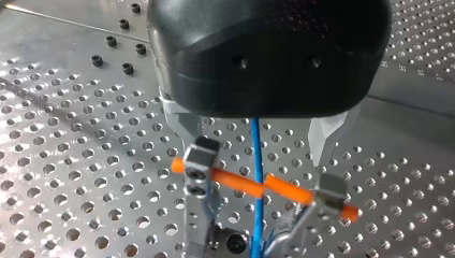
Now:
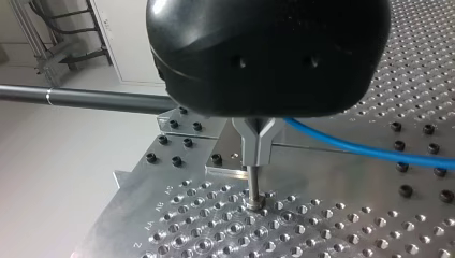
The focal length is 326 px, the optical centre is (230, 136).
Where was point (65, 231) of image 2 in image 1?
out of view
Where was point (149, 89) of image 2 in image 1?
out of view
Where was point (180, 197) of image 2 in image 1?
out of view
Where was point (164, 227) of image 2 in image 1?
out of view
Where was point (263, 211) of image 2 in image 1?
out of view
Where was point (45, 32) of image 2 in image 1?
out of view
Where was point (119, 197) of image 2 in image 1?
out of view
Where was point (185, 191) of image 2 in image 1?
out of view
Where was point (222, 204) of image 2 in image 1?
out of view
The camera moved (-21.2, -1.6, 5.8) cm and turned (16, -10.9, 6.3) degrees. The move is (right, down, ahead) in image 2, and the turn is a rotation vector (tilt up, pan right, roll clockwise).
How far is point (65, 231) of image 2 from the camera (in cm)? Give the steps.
Match in image 1: out of view, so can't triangulate
Depth by eye ≈ 118.6 cm
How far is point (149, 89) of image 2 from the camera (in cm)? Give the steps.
Match in image 1: out of view, so can't triangulate
Depth by eye ≈ 182.7 cm
